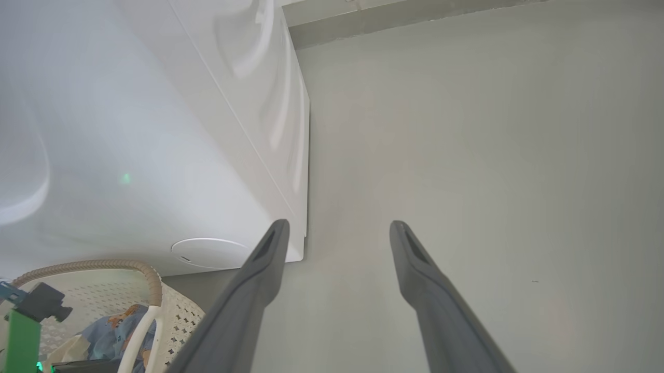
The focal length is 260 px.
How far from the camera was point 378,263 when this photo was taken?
1.137ft

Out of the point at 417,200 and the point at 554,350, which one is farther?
the point at 417,200

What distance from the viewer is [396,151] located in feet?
1.484

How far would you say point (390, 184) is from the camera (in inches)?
16.36

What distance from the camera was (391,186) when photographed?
0.413 m

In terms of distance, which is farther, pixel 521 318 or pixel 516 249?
pixel 516 249

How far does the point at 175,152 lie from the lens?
0.172 m

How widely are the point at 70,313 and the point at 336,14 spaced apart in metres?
0.840

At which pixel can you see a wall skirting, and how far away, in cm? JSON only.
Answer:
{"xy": [394, 20], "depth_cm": 69.6}

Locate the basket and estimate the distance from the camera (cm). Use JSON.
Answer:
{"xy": [147, 274], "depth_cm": 25.6}

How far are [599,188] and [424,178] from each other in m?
0.235

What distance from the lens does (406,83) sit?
0.556 m

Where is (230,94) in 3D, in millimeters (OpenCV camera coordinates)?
(-83, -74, 207)

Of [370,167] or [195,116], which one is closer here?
[195,116]

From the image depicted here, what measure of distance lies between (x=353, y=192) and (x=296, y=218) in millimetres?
119

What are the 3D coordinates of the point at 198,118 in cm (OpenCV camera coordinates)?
(-8.5, -4.2, 16.1)

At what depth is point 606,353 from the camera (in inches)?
9.36

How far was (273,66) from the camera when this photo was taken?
342mm

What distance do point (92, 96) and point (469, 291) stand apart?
38.8 cm

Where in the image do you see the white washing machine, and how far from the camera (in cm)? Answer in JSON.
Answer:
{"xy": [156, 145], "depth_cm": 16.7}
